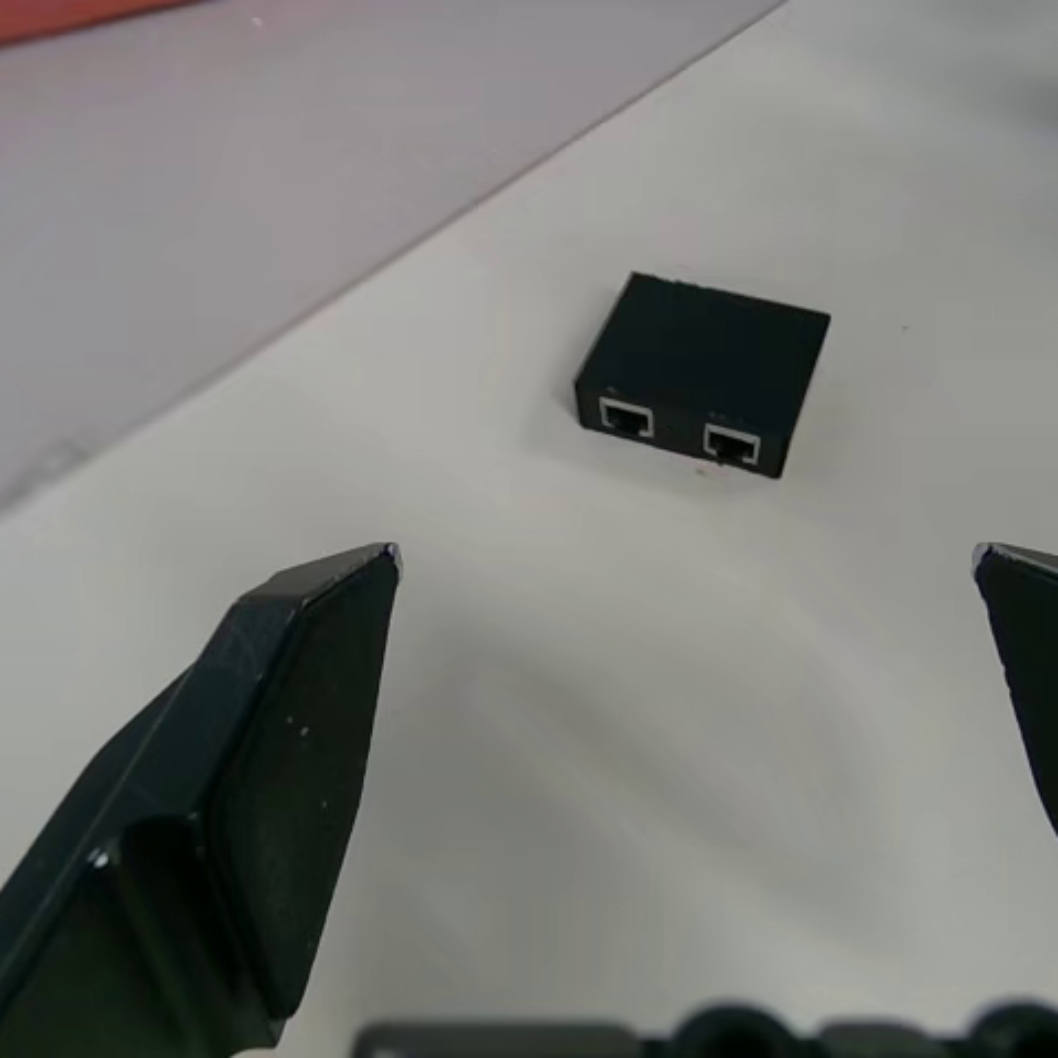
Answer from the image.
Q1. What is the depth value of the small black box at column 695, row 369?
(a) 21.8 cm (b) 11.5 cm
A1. a

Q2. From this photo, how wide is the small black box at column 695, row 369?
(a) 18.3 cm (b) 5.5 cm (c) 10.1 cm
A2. b

